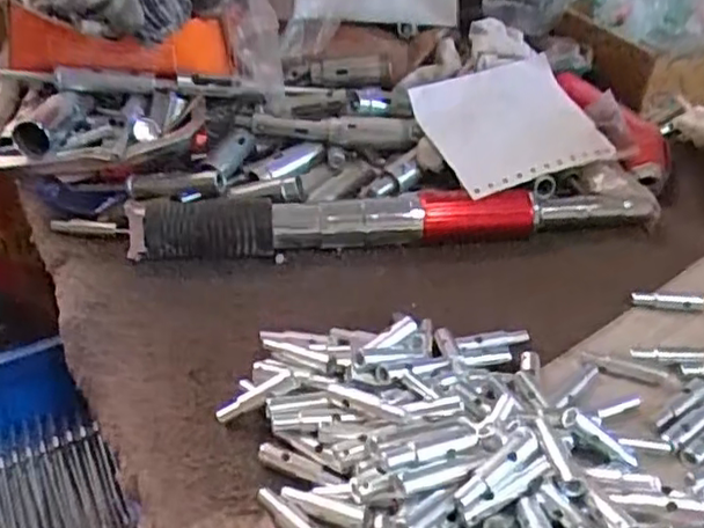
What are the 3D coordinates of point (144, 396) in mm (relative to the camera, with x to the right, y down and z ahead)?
(-124, 79, 431)

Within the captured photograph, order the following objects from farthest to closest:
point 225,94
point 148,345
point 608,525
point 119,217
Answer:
point 225,94 → point 119,217 → point 148,345 → point 608,525

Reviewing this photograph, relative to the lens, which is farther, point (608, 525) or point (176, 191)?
point (176, 191)

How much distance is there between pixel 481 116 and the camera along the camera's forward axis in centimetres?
62.1

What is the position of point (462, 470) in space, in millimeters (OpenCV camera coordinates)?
(53, 99, 345)

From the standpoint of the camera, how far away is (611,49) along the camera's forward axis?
67.4cm

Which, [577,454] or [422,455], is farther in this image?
[577,454]

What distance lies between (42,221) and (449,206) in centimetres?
31.8

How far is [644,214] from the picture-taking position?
0.562m

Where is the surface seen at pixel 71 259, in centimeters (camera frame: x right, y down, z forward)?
(-20.1, -0.3, 51.6)

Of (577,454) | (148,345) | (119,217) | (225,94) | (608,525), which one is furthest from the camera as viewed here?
(225,94)

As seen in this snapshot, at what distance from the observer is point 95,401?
0.436 meters

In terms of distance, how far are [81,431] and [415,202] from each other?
0.410 m

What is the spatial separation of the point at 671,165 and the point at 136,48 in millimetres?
452

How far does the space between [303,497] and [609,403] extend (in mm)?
192

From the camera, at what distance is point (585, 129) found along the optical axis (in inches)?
23.57

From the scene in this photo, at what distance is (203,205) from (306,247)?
82 mm

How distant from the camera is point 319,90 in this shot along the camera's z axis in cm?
61.7

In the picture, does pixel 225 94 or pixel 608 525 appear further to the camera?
pixel 225 94

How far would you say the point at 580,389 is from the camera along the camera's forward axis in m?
0.435

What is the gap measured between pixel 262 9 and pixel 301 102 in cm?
8.3

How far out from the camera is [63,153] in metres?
0.560

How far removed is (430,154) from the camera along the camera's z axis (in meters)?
0.555
